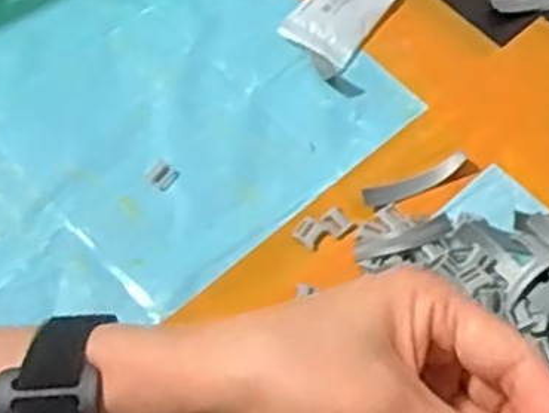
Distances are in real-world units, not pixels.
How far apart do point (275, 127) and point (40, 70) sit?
12.6 centimetres

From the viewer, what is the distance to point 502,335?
0.964 feet

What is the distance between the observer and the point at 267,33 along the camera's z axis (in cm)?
46.8

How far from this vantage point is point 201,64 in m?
0.46

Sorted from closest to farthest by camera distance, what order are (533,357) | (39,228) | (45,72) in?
(533,357), (39,228), (45,72)

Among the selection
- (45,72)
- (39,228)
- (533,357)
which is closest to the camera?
(533,357)

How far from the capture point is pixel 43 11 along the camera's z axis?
48.2 cm

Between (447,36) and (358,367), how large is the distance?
24.3cm

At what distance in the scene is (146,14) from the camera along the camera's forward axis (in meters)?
0.48

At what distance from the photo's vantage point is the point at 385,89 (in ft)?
1.49

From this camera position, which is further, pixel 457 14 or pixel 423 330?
pixel 457 14

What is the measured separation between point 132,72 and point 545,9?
0.22 meters

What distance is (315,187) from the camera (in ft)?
1.39

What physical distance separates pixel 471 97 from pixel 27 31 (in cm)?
23.3

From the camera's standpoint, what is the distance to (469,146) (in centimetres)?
43.9

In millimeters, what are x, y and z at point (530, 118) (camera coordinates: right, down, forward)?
(126, -44, 450)

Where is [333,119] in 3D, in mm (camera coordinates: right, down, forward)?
(29, -43, 446)

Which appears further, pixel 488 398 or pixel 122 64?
pixel 122 64

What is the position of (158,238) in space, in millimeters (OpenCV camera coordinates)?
(-53, 14, 409)

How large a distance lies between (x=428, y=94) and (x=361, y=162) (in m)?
0.05

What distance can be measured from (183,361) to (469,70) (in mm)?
244

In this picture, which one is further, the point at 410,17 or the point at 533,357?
the point at 410,17

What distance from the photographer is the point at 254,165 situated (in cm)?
43.2
